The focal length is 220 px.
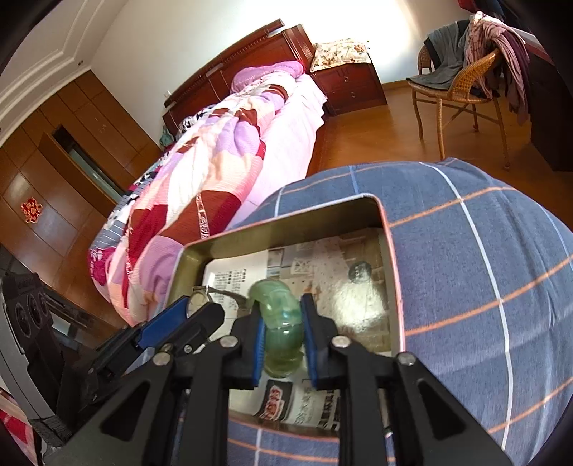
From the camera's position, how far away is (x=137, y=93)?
2.062m

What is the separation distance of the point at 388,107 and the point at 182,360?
1.983 metres

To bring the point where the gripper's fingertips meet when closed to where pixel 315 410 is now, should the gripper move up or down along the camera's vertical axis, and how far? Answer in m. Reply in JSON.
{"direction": "down", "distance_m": 0.075}

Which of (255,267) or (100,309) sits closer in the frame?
(255,267)

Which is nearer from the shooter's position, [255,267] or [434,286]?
[434,286]

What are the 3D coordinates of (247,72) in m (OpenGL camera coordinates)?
(-0.285, 1.510, -1.474)

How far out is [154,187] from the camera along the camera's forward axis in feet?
2.567

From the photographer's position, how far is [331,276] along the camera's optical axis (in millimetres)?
169

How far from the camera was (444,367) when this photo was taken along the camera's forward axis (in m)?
0.090

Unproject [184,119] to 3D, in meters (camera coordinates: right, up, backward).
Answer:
(-0.996, 1.304, -1.875)

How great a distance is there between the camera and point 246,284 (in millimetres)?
210

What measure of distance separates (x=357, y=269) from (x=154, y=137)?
371.0 centimetres

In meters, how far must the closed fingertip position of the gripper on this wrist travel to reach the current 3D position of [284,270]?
0.068

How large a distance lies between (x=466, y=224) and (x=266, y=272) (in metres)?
0.181

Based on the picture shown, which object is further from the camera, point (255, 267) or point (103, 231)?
point (103, 231)

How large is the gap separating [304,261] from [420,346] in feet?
0.386

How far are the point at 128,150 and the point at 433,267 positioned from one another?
357.5 cm

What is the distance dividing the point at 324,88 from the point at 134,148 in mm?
2770

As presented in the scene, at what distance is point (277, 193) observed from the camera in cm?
27.3

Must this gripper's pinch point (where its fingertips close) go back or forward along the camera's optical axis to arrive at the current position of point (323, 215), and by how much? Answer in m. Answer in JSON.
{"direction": "forward", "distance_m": 0.032}

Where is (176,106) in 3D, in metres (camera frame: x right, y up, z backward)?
(-1.275, 1.694, -2.088)

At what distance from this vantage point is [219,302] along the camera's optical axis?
8.34 inches

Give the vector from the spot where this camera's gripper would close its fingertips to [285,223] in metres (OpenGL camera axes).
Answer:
(0.003, 0.053, -0.045)

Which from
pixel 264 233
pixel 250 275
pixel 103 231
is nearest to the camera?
pixel 264 233

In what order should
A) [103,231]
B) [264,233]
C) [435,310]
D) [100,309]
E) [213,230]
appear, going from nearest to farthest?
[435,310]
[264,233]
[213,230]
[103,231]
[100,309]

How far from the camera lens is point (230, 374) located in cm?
6.6

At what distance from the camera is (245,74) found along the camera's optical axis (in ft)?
4.842
